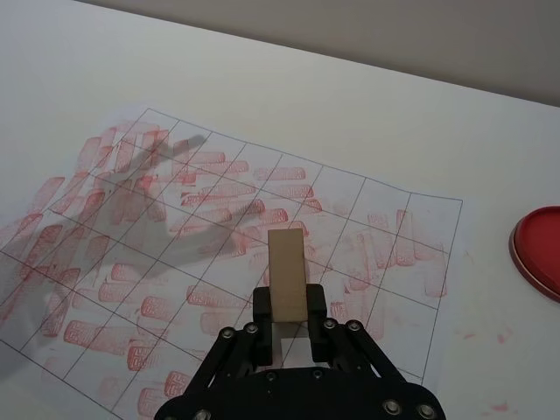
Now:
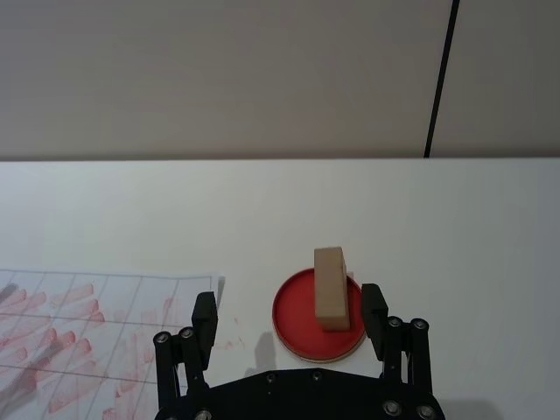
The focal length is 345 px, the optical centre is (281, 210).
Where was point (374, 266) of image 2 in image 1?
out of view
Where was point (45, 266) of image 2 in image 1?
[248, 136]
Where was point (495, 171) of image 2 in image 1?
out of view
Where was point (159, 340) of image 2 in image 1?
on the gripper
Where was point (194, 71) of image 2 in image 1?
out of view
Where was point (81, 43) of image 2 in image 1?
out of view
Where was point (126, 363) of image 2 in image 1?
[351, 261]
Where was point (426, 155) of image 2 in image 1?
out of view
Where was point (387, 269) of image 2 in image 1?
out of view
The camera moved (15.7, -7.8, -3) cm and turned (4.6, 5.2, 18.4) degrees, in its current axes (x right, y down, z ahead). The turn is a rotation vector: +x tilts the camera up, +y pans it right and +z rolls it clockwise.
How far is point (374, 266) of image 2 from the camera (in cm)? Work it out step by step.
Match in image 1: out of view, so can't triangulate
Depth ≈ 27.6 cm
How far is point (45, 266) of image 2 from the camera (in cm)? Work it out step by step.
Match in image 1: (248, 136)
Lens distortion: small
With the camera's turn undone = (248, 136) rotated by (-4.6, -5.2, -18.4) degrees = (200, 182)
Shift in x = 200 - 45 = 155 px
Pixels from centre = 200 - 281 = -81 px
Depth = (focal length * move right - pixels from centre * move ahead) / shift = (345 * 15.7 - (-81) * (-3)) / 155 = (5416.5 - 243) / 155 = 5173.5 / 155 = 33.4 cm
